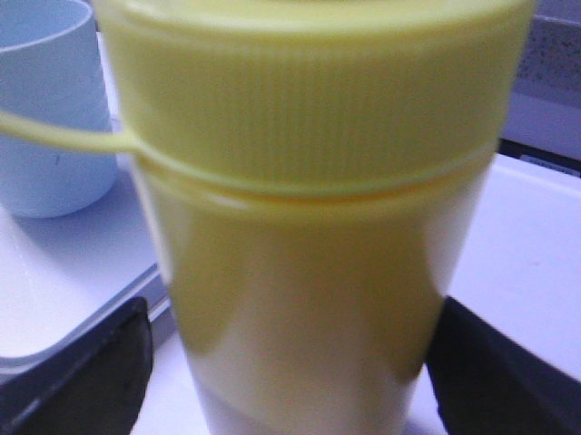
The image puts point <396, 241> at a depth of 0.089 m.
Taking depth into account, point <398, 232> and point <396, 241> are 0.002 m apart.
The scene depth at point <260, 131> is 0.081 m.
